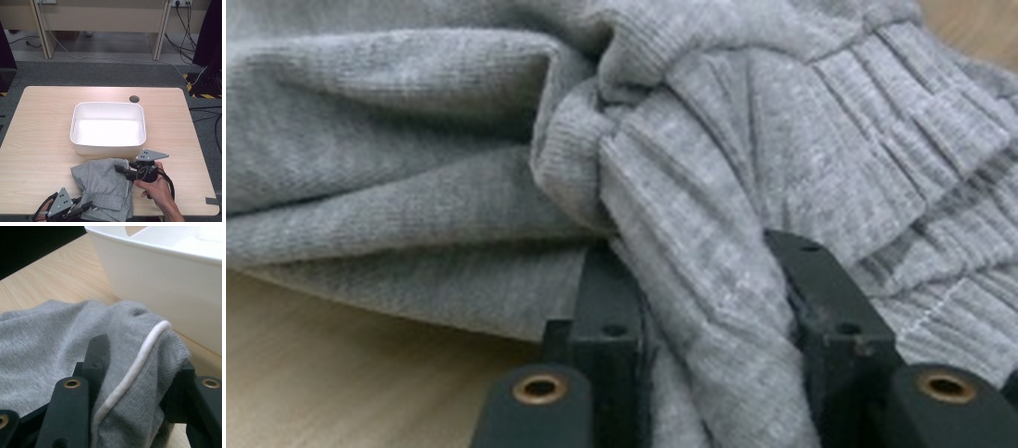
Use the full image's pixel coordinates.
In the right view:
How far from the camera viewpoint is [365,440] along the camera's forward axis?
0.137 m

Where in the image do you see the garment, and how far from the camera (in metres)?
(720, 330), 0.081 metres

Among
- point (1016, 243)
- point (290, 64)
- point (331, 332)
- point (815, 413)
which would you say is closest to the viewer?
point (815, 413)

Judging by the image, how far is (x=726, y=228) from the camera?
0.288ft

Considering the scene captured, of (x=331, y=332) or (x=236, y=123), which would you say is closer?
(x=236, y=123)

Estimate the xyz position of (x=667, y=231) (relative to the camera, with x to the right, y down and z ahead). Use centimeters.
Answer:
(0.6, 0.1, 8.6)

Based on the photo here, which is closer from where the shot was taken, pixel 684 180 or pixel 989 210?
pixel 684 180

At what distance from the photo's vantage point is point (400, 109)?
0.101 meters

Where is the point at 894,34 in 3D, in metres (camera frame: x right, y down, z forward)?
(0.055, -0.038, 0.129)

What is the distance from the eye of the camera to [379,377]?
0.146 meters

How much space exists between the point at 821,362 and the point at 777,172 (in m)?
0.036

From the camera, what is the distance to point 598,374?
0.252ft

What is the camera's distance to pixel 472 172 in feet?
0.335

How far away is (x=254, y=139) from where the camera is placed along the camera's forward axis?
0.334 feet

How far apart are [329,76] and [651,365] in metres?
0.064

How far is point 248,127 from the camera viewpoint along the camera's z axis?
102 millimetres

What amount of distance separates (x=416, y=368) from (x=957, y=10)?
0.263 metres

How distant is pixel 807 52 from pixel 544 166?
2.07 inches
